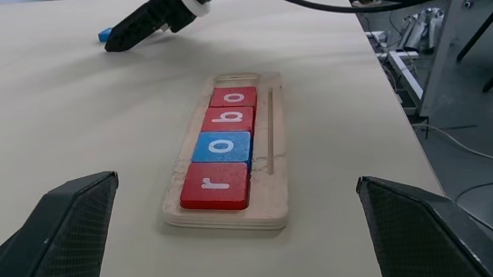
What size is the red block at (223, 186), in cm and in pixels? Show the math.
Real size ~ 3.2 cm
Edges: (183, 186), (248, 186)
Size in the image = 248 - 183 = 65 px
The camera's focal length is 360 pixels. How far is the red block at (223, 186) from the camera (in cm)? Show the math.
Depth = focal length * real size / size in the image = 360 * 3.2 / 65 = 17.7 cm
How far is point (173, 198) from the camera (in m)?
0.18
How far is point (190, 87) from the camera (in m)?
0.31
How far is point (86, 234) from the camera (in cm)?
7.7
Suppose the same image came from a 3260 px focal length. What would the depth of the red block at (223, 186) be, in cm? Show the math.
Depth = focal length * real size / size in the image = 3260 * 3.2 / 65 = 160.5 cm
